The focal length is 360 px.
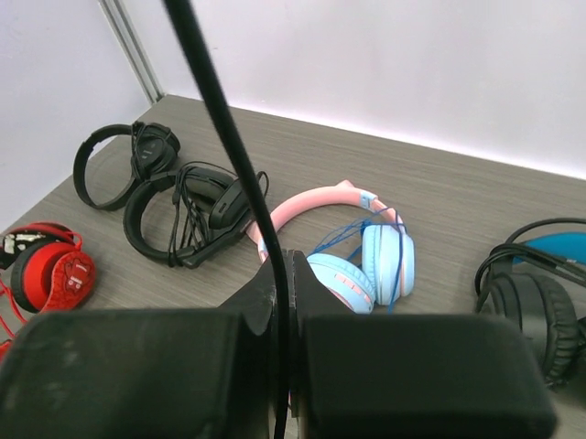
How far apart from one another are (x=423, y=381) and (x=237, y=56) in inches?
27.25

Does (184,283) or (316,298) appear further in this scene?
(184,283)

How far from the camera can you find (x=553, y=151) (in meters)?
0.499

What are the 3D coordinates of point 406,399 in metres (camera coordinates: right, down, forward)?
(0.010, 0.015, 0.030)

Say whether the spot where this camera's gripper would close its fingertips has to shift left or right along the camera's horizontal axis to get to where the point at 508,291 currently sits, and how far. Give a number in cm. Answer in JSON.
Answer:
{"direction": "right", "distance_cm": 19.2}

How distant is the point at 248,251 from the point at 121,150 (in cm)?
37.3

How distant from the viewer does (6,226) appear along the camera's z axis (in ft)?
2.068

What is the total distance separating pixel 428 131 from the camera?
22.40 inches

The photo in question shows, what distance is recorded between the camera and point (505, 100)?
0.479 meters

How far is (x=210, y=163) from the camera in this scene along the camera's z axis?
0.616 m

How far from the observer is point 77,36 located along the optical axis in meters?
0.645

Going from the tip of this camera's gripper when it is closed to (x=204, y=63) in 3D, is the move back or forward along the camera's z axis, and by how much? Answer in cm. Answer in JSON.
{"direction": "back", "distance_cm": 9.7}

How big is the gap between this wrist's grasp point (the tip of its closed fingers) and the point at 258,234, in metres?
0.329

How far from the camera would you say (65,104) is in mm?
660

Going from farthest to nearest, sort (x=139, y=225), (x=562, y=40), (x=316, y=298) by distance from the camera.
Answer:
(x=139, y=225)
(x=562, y=40)
(x=316, y=298)

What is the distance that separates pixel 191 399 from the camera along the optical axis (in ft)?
0.099

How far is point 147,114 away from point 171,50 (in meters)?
0.138

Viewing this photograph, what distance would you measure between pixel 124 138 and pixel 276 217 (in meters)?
0.408

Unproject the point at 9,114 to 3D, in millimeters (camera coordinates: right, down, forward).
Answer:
(-473, -173, 589)

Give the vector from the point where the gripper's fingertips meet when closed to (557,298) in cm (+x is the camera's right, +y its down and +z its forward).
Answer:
(22.0, 4.8, 14.4)

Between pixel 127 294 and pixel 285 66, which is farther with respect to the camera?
pixel 285 66

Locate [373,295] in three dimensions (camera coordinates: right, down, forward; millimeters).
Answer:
(81, 80, 371)

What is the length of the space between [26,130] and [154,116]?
0.223 meters

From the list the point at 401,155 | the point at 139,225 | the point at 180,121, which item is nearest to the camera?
the point at 139,225

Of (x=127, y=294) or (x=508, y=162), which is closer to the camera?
(x=127, y=294)

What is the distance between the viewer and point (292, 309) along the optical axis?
0.086m

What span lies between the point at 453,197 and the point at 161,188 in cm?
42.8
